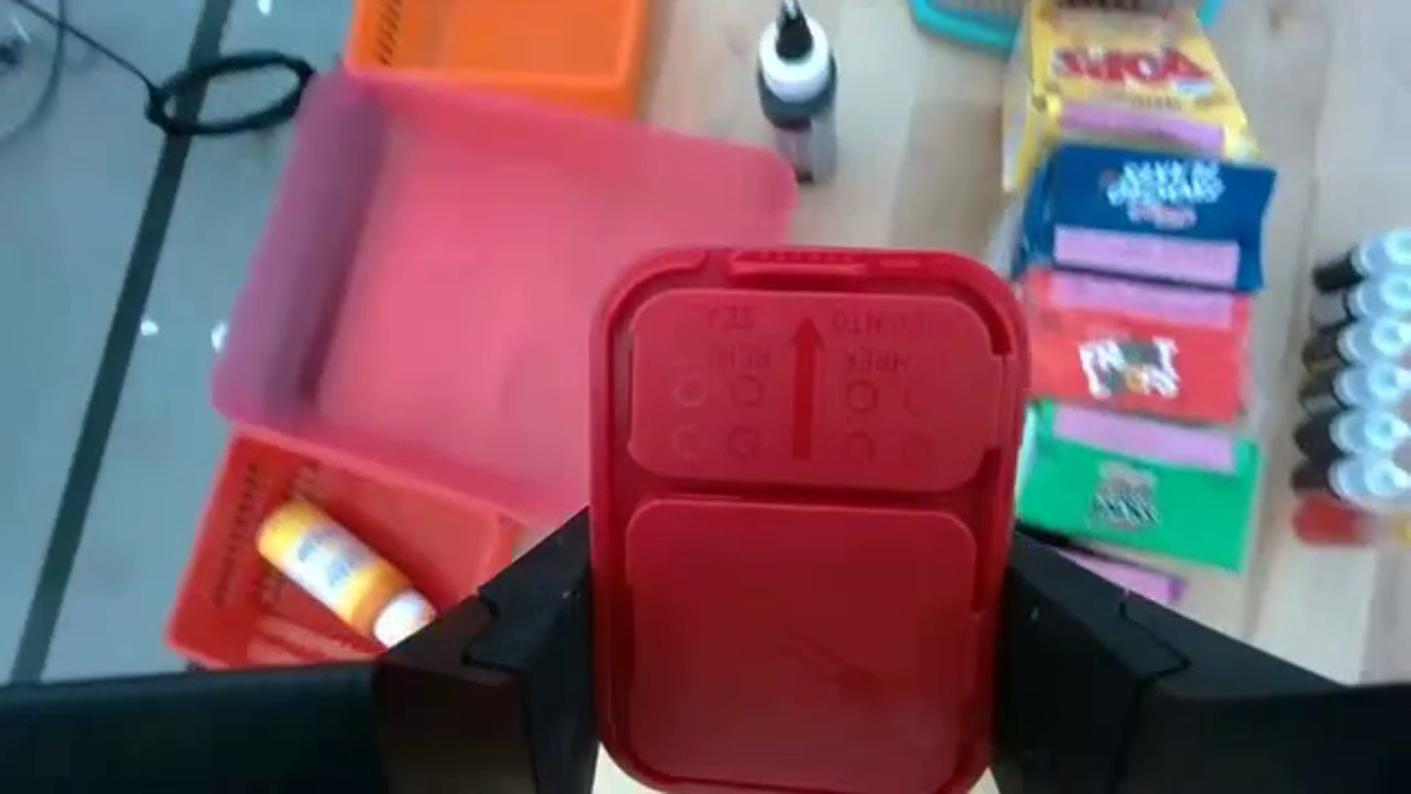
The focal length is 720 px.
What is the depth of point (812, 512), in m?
0.076
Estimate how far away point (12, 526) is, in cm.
139.6
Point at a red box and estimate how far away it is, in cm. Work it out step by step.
Position in the image: (1138, 342)
Edges: (1125, 408), (1141, 283)
Apparent size = sqrt((1141 - 1125)^2 + (408 - 283)^2) = 126 px
Physical size ≈ 4.1 cm
Distance from the camera = focal length * physical size / apparent size = 720 * 4.1 / 126 = 23.4 cm
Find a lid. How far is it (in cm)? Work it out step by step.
Position in the image: (810, 371)
Edges: (596, 517), (1010, 522)
Apparent size = sqrt((1010 - 596)^2 + (522 - 517)^2) = 414 px
Physical size ≈ 4.5 cm
Distance from the camera = focal length * physical size / apparent size = 720 * 4.5 / 414 = 7.8 cm
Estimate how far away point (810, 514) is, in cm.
7.6
